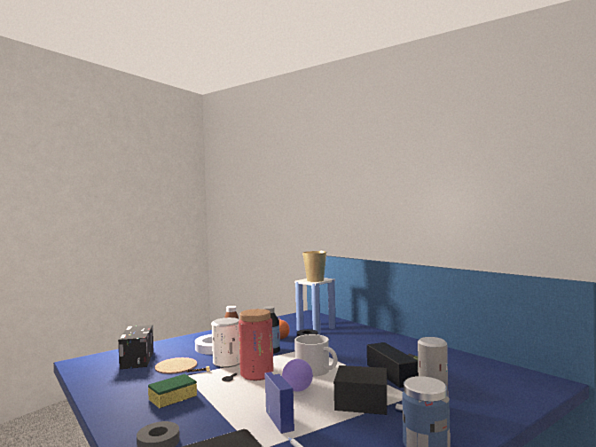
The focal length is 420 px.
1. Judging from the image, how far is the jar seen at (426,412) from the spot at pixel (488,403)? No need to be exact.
approximately 26 cm
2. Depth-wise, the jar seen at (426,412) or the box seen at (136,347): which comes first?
the jar
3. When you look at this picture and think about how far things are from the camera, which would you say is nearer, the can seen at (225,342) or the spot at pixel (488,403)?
the spot at pixel (488,403)
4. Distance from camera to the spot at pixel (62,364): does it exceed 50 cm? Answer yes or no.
yes
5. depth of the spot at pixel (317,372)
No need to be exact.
approximately 99 cm
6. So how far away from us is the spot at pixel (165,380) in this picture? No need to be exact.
approximately 89 cm
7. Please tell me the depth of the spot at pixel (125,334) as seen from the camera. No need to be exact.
approximately 110 cm
